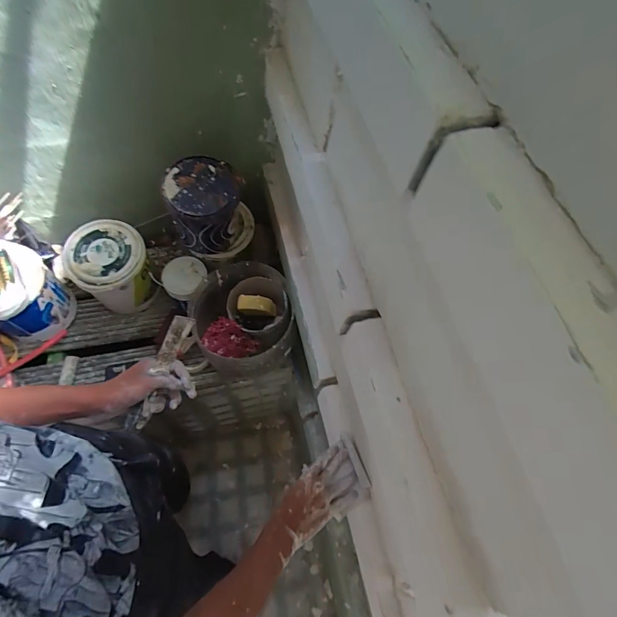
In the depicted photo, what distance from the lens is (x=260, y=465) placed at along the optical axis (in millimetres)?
1410

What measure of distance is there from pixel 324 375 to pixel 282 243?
0.338 metres

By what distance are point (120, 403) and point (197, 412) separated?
2.306ft

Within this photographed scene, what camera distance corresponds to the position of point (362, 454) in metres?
0.646

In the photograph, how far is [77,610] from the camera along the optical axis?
326 millimetres

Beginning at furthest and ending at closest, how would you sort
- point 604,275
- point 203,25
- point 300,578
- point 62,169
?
point 300,578 > point 62,169 > point 203,25 > point 604,275

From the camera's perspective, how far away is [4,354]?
91.3 centimetres

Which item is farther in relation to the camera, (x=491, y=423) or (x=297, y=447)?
(x=297, y=447)

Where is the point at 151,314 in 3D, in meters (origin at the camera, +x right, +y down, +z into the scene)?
(-0.435, 0.016, 1.046)

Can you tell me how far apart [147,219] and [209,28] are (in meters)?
0.478

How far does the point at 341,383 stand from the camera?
2.397 ft

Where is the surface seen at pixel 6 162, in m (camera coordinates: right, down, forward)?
(-0.628, -0.304, 0.783)

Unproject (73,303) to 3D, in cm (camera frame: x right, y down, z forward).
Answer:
(-62.5, -1.3, 100.1)

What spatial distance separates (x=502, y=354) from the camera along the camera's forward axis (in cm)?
21.9

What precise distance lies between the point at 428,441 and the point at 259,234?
2.796 ft

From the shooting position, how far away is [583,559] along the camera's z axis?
0.197 m

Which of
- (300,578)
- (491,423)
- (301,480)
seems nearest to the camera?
(491,423)

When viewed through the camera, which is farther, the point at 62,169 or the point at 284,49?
the point at 62,169

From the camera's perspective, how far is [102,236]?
892 millimetres

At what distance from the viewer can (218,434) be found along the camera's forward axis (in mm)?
1457

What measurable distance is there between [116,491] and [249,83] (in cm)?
77.3

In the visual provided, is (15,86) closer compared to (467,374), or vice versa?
(467,374)

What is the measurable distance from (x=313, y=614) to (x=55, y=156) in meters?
1.498
